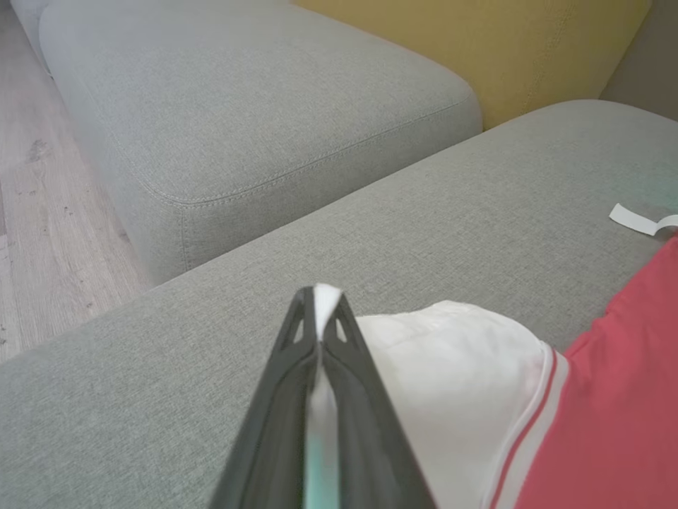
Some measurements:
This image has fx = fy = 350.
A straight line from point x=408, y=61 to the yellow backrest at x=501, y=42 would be 0.146 m long.
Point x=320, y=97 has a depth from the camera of 0.481 m.
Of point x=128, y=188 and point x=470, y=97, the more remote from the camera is point x=470, y=97.
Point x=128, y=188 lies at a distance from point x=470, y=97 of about 0.536 m.
